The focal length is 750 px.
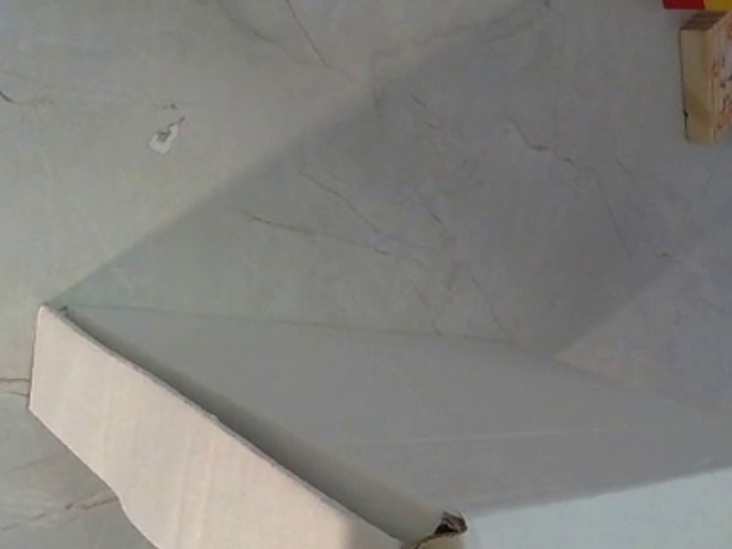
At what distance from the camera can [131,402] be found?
0.497 ft

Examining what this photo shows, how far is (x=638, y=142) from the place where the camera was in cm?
34.9

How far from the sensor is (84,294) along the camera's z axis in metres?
0.192

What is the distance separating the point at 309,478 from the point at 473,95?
0.186 m

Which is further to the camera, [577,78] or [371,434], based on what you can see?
[577,78]

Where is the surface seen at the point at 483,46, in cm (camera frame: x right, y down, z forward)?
(4.1, -8.0, 26.4)

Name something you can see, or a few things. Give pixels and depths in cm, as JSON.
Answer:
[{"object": "small wooden block", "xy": [708, 72], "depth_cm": 34.8}]

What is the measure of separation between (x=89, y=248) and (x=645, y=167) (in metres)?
0.269

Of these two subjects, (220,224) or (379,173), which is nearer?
(220,224)

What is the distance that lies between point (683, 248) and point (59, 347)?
343 mm

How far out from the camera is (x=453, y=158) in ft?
0.878

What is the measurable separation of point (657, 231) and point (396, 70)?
206mm

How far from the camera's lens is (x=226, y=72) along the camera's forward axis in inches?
7.98

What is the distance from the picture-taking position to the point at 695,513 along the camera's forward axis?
0.484 ft

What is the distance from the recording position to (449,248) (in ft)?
0.913

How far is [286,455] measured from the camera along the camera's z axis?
121 mm

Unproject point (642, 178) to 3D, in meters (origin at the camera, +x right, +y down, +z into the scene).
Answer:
(0.135, -0.046, 0.358)

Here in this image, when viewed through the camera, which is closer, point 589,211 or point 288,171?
point 288,171
